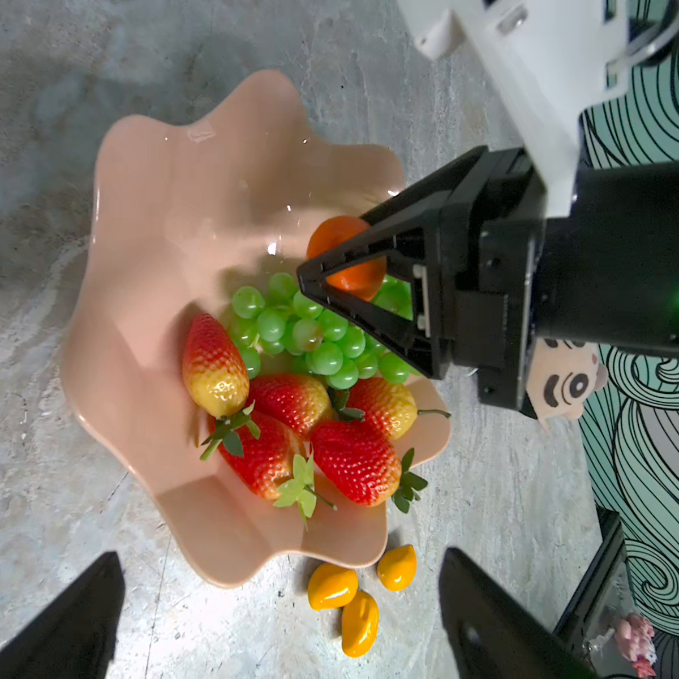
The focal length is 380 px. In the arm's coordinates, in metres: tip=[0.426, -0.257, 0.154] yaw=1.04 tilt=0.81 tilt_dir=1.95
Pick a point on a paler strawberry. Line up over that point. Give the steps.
Paler strawberry: at (383, 399)
Where the gripper would land: (171, 493)
Error right in the picture ≈ 0.133 m
Error up in the picture ≈ 0.040 m
Picture right, in the arm's axes = (cos(yaw), sin(yaw)) = (cos(1.04), sin(1.04)) = (0.506, 0.862)
Picture up, in the arm's axes = (-sin(yaw), cos(yaw)) = (-0.862, 0.506)
Move = error right × picture right + error up × picture up = 0.133 × (0.506, 0.862) + 0.040 × (-0.862, 0.506) = (0.033, 0.135) m
Target = tip + move = (0.426, -0.257) + (0.033, 0.135) = (0.459, -0.122) m
Length of the move = √(0.033² + 0.135²) = 0.139 m
Lined up to begin with (within 0.02 m)? 0.139 ≥ 0.02, so no
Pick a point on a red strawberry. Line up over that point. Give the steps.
Red strawberry: at (213, 369)
Where the gripper would land: (171, 493)
Error right in the picture ≈ 0.021 m
Error up in the picture ≈ 0.054 m
Picture right, in the arm's axes = (cos(yaw), sin(yaw)) = (cos(1.04), sin(1.04)) = (0.506, 0.862)
Picture up, in the arm's axes = (-sin(yaw), cos(yaw)) = (-0.862, 0.506)
Move = error right × picture right + error up × picture up = 0.021 × (0.506, 0.862) + 0.054 × (-0.862, 0.506) = (-0.036, 0.045) m
Target = tip + move = (0.426, -0.257) + (-0.036, 0.045) = (0.390, -0.212) m
Length of the move = √((-0.036)² + 0.045²) = 0.058 m
Lined up to begin with (within 0.02 m)? 0.058 ≥ 0.02, so no
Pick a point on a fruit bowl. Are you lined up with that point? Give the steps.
Fruit bowl: at (217, 194)
Where the gripper would land: (171, 493)
Error right in the picture ≈ 0.027 m
Error up in the picture ≈ 0.153 m
Picture right, in the arm's axes = (cos(yaw), sin(yaw)) = (cos(1.04), sin(1.04)) = (0.506, 0.862)
Picture up, in the arm's axes = (-sin(yaw), cos(yaw)) = (-0.862, 0.506)
Move = error right × picture right + error up × picture up = 0.027 × (0.506, 0.862) + 0.153 × (-0.862, 0.506) = (-0.118, 0.101) m
Target = tip + move = (0.426, -0.257) + (-0.118, 0.101) = (0.308, -0.156) m
Length of the move = √((-0.118)² + 0.101²) = 0.155 m
Lined up (within 0.02 m)? 0.155 ≥ 0.02, so no
